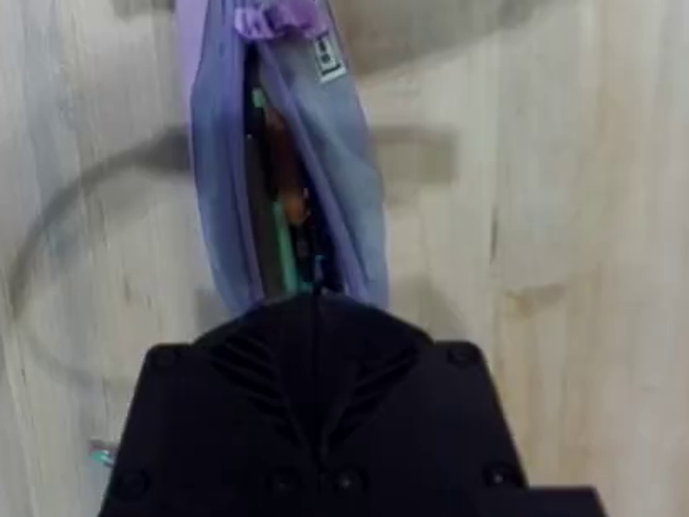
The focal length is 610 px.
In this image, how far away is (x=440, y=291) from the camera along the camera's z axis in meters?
0.36

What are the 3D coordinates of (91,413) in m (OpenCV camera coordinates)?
(-0.147, 0.090, 0.348)

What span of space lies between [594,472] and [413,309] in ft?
0.56

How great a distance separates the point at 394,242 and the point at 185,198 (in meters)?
0.12

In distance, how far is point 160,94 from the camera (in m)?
0.32

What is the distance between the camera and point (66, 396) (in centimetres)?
34.3

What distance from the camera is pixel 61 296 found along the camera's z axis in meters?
0.33

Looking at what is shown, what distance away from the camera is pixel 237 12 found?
225 millimetres

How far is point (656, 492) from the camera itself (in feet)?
1.37

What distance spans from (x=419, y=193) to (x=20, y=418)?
0.26 meters

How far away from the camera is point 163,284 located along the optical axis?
33.7cm

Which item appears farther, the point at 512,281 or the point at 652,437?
the point at 652,437

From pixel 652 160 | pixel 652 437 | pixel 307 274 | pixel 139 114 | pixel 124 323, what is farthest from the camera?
pixel 652 437

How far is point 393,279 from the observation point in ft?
1.17

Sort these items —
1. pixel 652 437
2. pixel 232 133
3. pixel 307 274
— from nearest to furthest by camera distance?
pixel 232 133 < pixel 307 274 < pixel 652 437

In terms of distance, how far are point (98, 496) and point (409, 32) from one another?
32.1 centimetres

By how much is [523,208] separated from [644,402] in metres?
0.15

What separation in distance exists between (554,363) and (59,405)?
0.30 metres

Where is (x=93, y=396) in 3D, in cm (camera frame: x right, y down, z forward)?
(-14.5, 8.0, 34.5)

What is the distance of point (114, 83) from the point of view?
311 millimetres

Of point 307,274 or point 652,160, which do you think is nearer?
point 307,274

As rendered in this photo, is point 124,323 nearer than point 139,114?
No

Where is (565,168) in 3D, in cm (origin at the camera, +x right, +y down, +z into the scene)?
(12.6, -5.1, 35.9)
